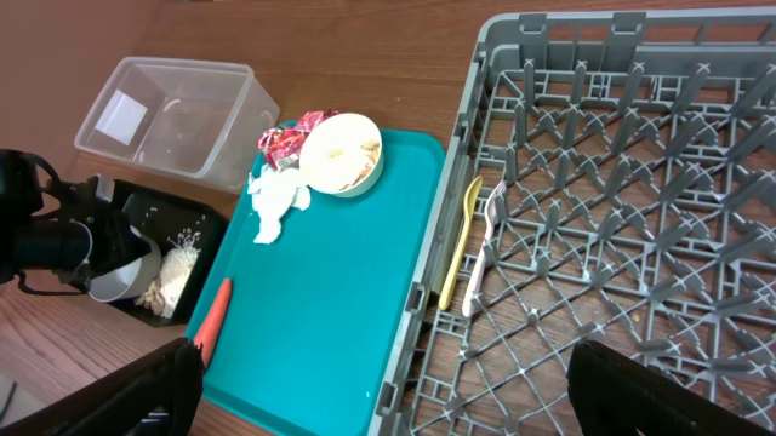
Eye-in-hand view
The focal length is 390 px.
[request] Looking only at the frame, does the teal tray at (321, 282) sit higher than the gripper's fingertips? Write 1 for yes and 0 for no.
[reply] 1
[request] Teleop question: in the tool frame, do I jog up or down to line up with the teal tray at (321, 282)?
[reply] Down
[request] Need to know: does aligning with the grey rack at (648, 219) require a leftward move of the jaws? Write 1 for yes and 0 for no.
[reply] 0
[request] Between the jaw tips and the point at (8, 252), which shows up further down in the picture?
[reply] The jaw tips
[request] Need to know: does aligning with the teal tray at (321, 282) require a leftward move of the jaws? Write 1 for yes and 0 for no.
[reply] 1
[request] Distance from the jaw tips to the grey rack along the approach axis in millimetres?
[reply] About 305 millimeters
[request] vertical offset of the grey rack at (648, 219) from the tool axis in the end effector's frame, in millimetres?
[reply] Down 104 millimeters
